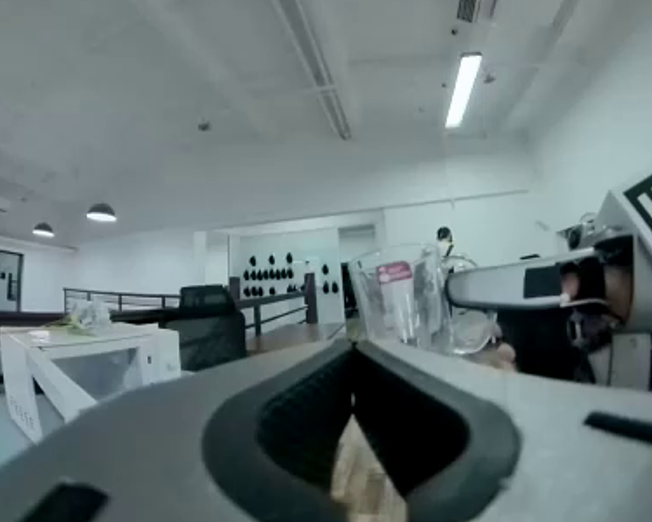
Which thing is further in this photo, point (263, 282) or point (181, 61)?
point (263, 282)

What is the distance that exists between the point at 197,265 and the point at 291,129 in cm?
301.8

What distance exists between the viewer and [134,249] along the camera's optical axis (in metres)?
5.04

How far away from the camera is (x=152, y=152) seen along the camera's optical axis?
3.96 meters

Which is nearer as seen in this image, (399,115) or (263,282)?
(399,115)

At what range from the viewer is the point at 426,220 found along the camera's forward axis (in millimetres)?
3568

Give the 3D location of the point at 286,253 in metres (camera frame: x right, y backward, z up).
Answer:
(-0.901, -5.925, 0.166)

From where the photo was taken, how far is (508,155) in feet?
10.56

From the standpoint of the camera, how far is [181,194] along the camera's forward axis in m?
4.35

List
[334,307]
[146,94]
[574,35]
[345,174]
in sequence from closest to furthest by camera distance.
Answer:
[574,35]
[146,94]
[345,174]
[334,307]

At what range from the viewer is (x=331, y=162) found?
12.588ft

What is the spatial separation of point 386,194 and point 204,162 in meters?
3.20

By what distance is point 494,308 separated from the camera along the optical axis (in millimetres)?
148

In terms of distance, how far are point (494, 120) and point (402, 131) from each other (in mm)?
1434

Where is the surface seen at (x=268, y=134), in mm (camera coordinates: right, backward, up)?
(-933, -3737, 1923)

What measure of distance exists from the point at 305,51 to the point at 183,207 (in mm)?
3438

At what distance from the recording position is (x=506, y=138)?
3212mm

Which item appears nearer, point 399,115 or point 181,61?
point 181,61

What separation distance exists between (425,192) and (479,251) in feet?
3.85

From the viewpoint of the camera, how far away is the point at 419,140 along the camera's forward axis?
3.53 m

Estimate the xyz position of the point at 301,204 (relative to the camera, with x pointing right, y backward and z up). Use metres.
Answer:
(-0.384, -3.953, 0.858)

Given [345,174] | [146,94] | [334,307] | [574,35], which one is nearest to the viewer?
[574,35]

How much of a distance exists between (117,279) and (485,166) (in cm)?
744.5
